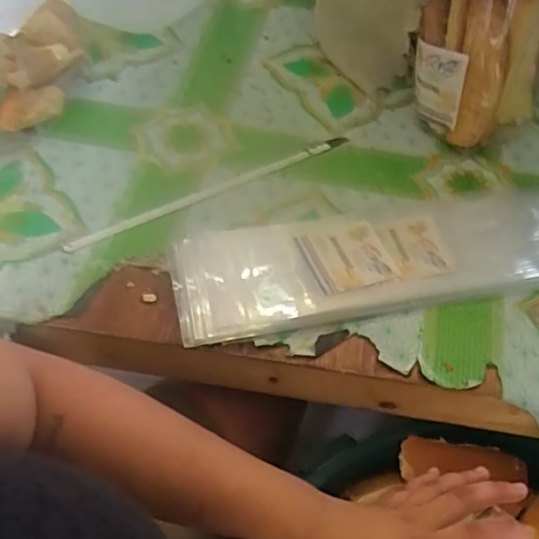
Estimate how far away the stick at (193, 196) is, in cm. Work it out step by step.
Edges: (62, 250), (346, 139)
Physical span ≈ 29.5 cm
Apparent span = √((346 - 62)² + (250 - 139)²) = 305 px
Focal length ≈ 590 px
Depth = focal length · physical span / apparent span = 590 · 29.5 / 305 = 57.1 cm
